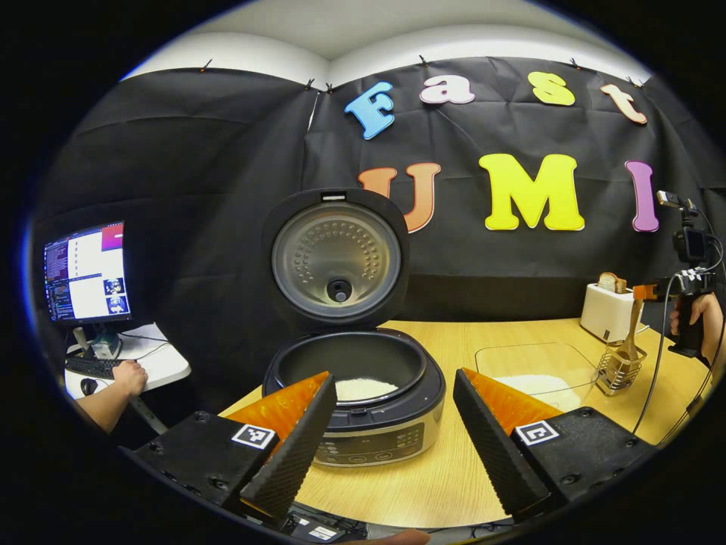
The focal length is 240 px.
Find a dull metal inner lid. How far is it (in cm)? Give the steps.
Position in the image: (336, 254)
Edges: (271, 259), (400, 259)
Size in pixels = 400 - 271 = 129 px
Physical size ≈ 19.3 cm
Distance from the camera = focal length * physical size / size in pixels = 240 * 19.3 / 129 = 35.9 cm
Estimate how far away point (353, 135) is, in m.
0.87
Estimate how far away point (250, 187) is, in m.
0.76
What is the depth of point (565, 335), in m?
0.55
